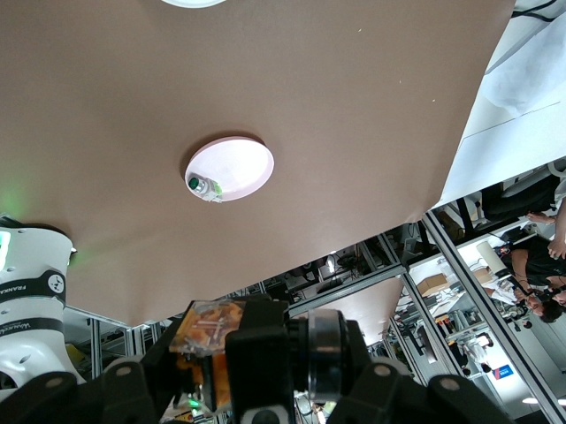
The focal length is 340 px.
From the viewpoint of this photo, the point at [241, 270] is 115.4 cm away.
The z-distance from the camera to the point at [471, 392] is 10.0 cm.
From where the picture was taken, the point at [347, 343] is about 13.2 cm away.
